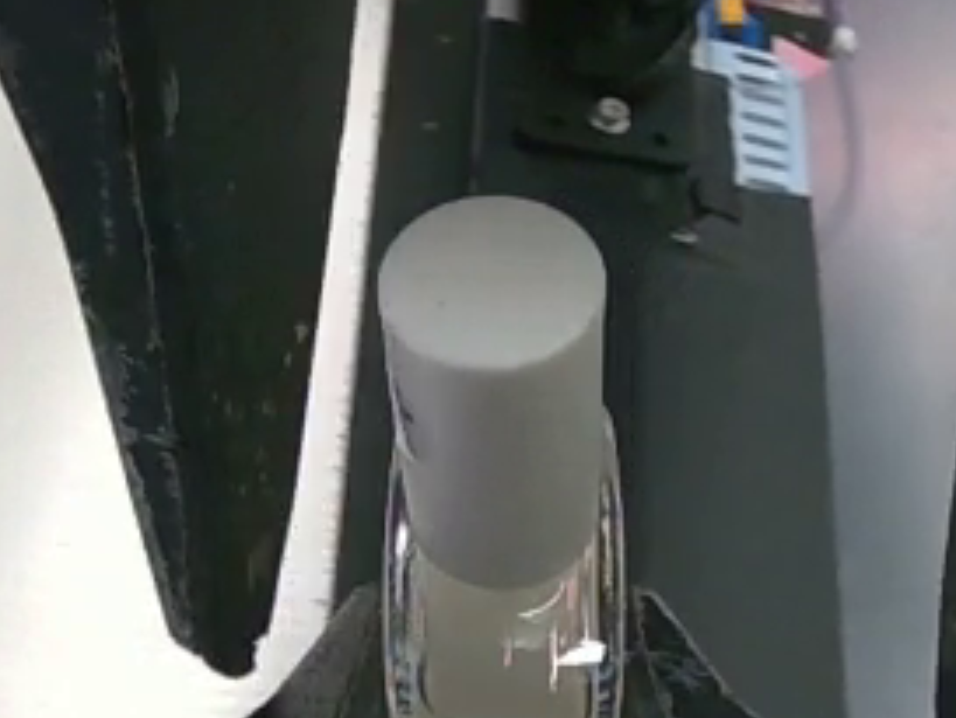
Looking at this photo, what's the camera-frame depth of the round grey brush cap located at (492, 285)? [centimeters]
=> approximately 9.6 cm
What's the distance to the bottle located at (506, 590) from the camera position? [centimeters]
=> approximately 11.3 cm
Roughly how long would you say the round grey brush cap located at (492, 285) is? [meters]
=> approximately 0.031 m
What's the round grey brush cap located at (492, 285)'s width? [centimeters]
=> approximately 1.5 cm
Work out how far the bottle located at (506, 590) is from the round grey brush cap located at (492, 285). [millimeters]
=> approximately 29 mm
